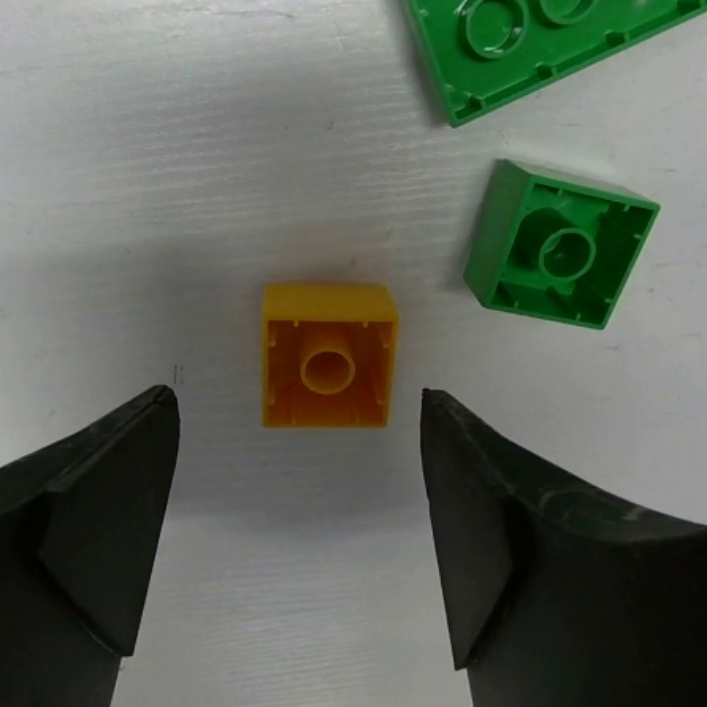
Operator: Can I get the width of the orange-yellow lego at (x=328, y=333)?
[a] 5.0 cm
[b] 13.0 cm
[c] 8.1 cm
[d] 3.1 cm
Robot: d
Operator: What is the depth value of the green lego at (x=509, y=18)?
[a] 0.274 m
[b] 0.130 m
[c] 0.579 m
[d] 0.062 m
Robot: b
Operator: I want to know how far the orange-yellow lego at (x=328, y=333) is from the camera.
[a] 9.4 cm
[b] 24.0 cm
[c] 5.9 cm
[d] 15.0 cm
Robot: d
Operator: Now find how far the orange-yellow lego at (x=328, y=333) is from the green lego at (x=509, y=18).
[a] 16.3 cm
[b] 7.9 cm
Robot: b
